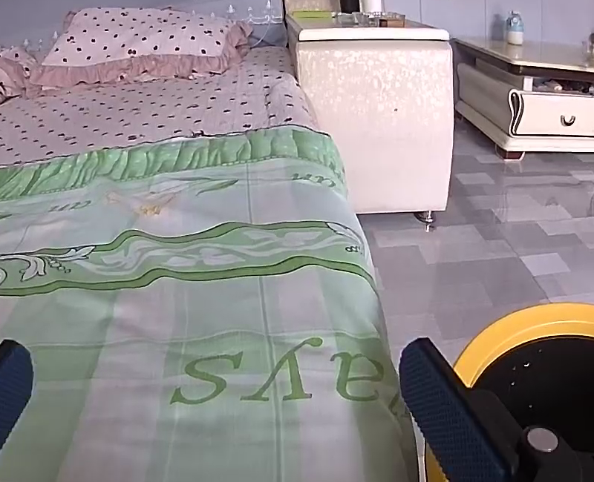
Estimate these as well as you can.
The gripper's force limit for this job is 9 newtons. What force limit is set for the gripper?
The gripper's force limit is 9 newtons.
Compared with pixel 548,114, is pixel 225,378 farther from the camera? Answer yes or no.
No
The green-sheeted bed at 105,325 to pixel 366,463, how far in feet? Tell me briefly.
Just about 0.8 feet.
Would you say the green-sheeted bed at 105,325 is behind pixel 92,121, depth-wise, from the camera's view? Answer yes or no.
No
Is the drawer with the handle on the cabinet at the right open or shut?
The drawer is shut.
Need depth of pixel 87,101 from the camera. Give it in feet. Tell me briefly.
4.4 feet.
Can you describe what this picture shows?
A bedroom with a patterned bed, a pale bedside cabinet, a low cabinet against the wall, and a round bin on a grey tiled floor, with gripper fingers at the lower edges.
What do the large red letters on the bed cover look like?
The large letters on the bed cover are green, not red.
